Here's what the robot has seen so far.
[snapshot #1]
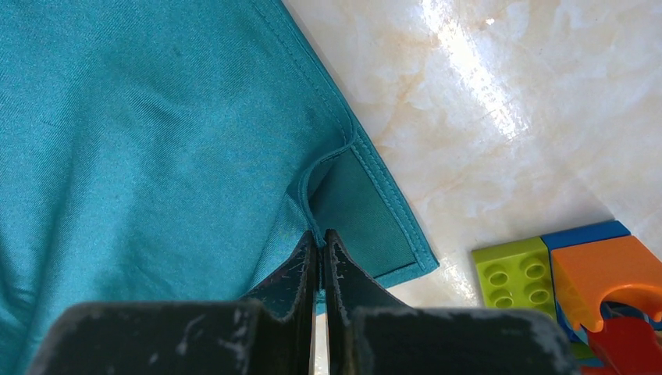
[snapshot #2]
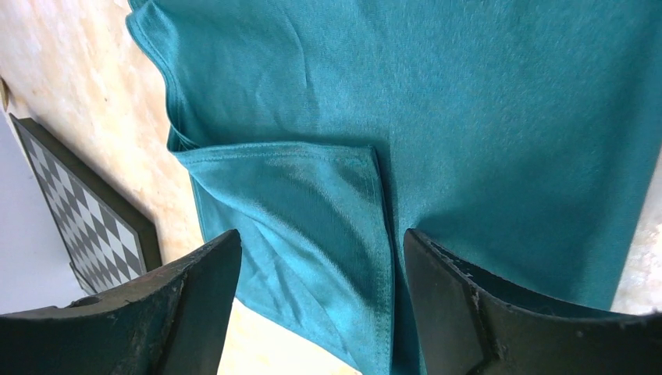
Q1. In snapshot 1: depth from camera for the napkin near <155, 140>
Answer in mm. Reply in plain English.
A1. Its depth is about 155 mm.

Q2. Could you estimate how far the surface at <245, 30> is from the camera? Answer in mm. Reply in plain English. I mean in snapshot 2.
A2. 162 mm, roughly.

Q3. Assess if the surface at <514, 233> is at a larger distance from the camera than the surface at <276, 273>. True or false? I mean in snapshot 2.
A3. False.

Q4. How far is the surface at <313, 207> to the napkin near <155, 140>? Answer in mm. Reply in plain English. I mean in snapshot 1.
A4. 79 mm

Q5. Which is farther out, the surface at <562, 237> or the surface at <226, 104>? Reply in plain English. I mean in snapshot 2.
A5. That would be the surface at <226, 104>.

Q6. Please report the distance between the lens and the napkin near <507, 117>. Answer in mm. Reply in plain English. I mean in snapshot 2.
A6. Its depth is about 109 mm.

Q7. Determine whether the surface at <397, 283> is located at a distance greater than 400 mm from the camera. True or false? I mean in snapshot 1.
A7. False.

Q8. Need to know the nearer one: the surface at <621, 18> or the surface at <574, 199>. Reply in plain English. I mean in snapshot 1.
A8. That's the surface at <621, 18>.

